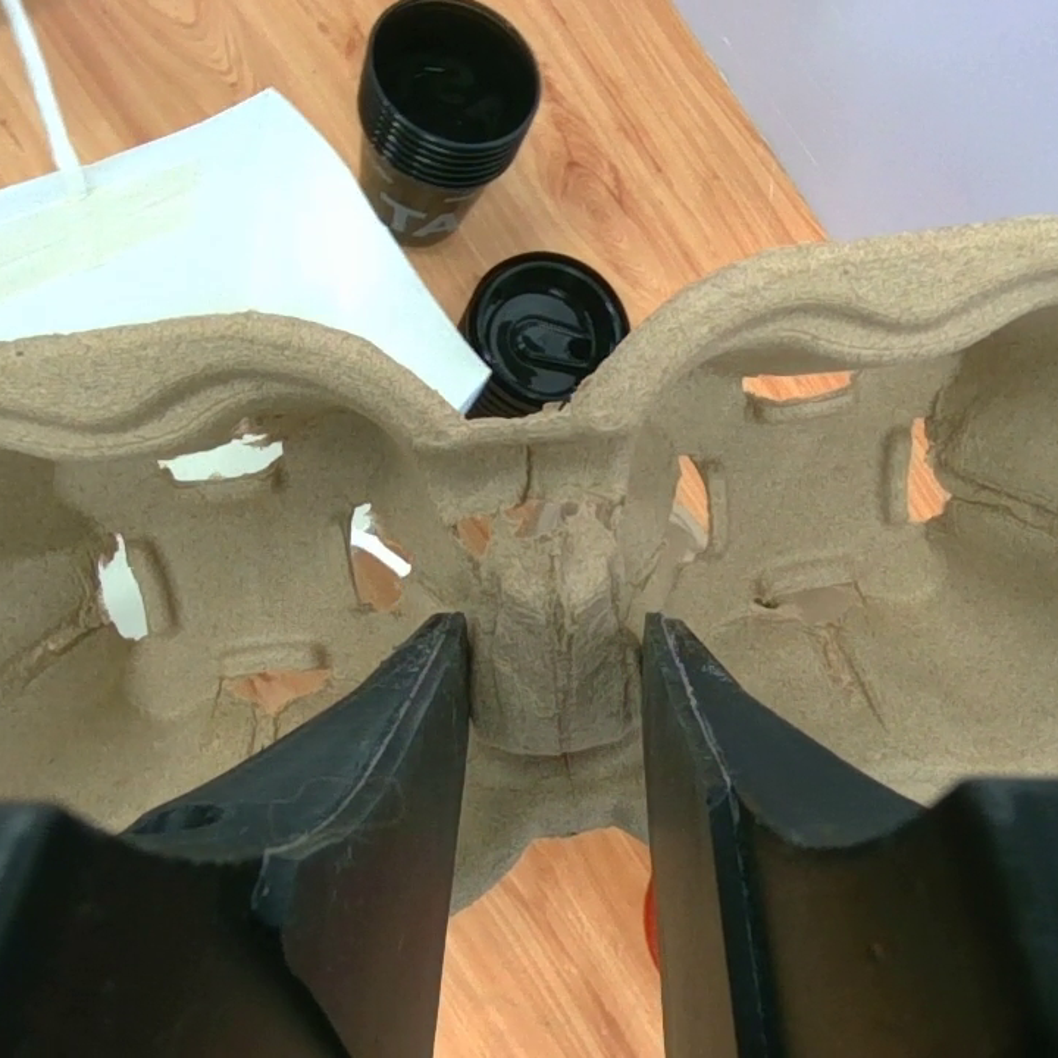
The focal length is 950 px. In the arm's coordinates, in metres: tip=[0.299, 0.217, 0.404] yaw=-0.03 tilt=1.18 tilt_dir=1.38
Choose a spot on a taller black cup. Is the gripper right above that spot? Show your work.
Taller black cup: pixel (448, 75)
Spot straight below the gripper: (546, 634)
Error right in the image: about 0.045 m (measured in the arm's xy plane; from this camera angle, the point appears left of the landing spot)
Error up in the image: about 0.346 m
Image right, in the arm's axes = (cos(yaw), sin(yaw)) = (cos(-0.03), sin(-0.03)) = (1.000, -0.030)
Image up, in the arm's axes = (-sin(yaw), cos(yaw)) = (0.030, 1.000)
Move = error right * image right + error up * image up = 0.045 * (1.000, -0.030) + 0.346 * (0.030, 1.000) = (0.055, 0.345) m
New position = tip + move = (0.299, 0.217) + (0.055, 0.345) = (0.354, 0.562) m
Distance to move = sqrt(0.055^2 + 0.345^2) = 0.349 m
Lined up (within 0.02 m)? 0.349 >= 0.02, so no
